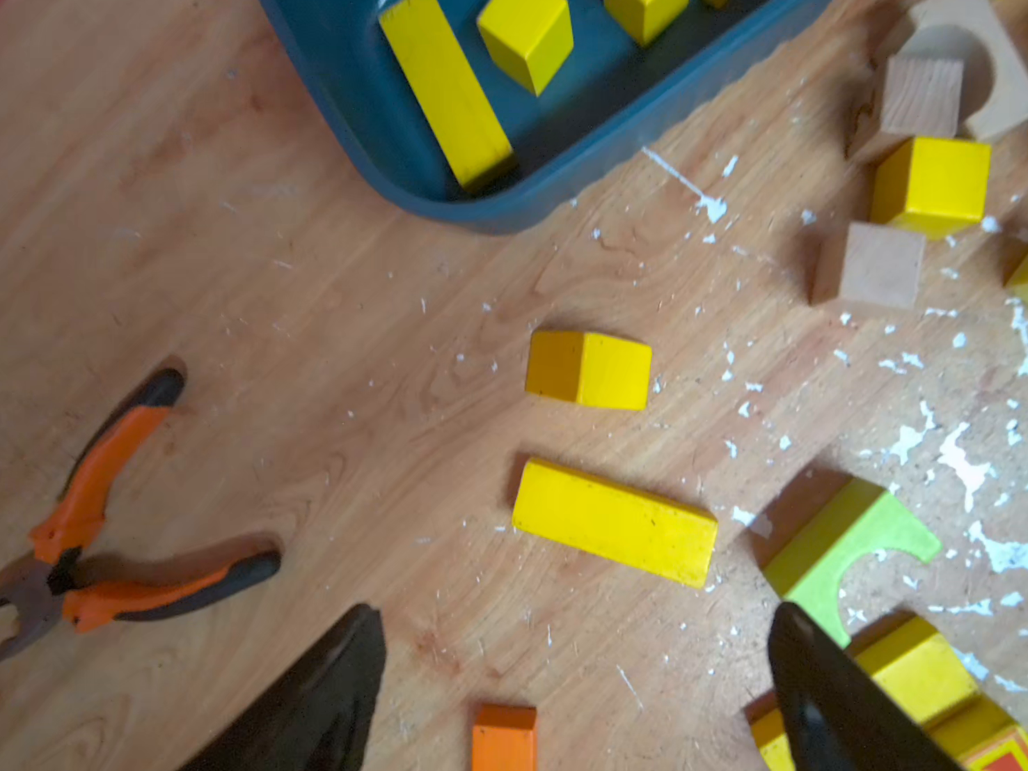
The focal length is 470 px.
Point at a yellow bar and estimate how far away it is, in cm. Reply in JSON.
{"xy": [650, 533], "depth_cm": 20.9}
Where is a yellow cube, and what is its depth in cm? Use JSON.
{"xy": [525, 24], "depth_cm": 20.4}
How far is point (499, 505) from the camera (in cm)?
23.0
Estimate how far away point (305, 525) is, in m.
0.239
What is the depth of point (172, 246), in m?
0.252
